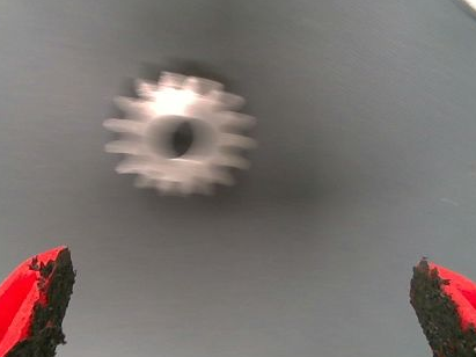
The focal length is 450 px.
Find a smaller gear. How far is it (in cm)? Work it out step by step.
Pixel: (182, 141)
Edges: (106, 121), (250, 148)
Apparent size = √((250 - 106)² + (148 - 121)²) = 147 px
Actual size ≈ 5.6 cm
Distance = focal length × actual size / apparent size = 450 × 5.6 / 147 = 17.1 cm
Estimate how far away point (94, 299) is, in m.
0.20
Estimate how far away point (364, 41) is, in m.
0.16
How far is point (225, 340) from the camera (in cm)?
21.7
